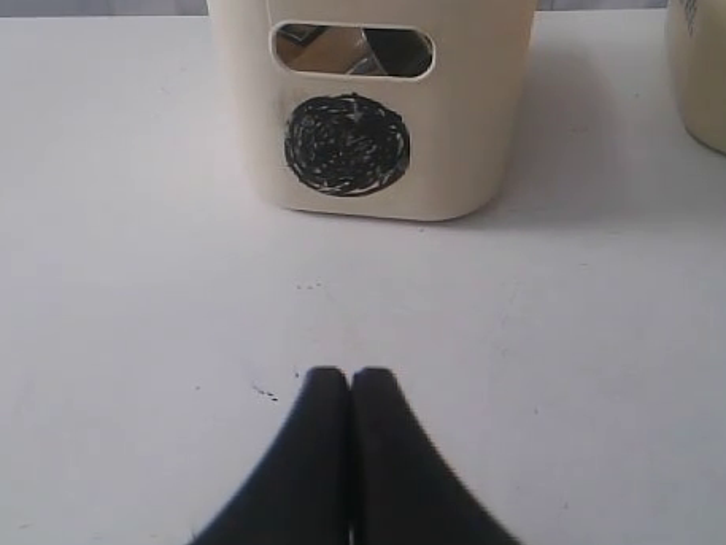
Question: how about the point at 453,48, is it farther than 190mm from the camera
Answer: Yes

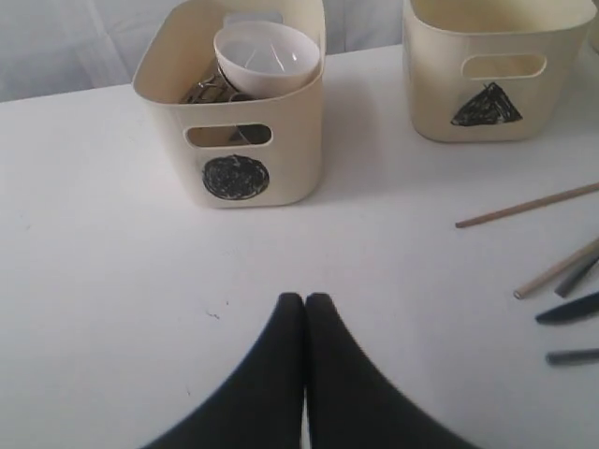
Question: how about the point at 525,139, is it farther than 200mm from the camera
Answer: Yes

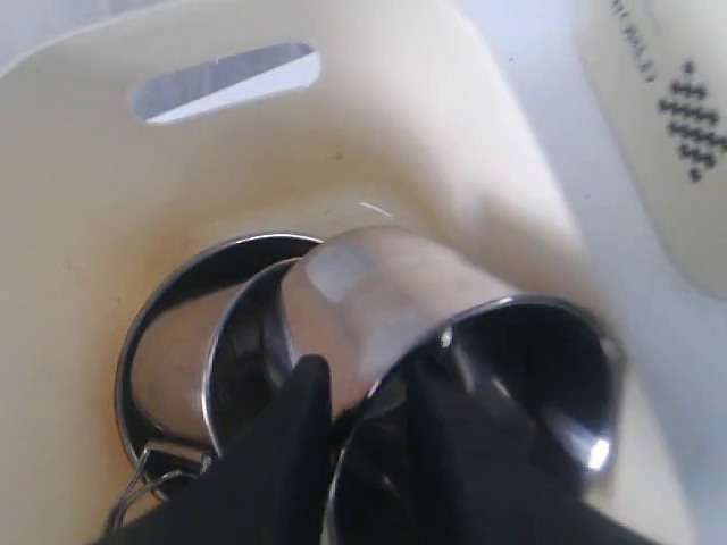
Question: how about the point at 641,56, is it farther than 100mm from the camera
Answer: Yes

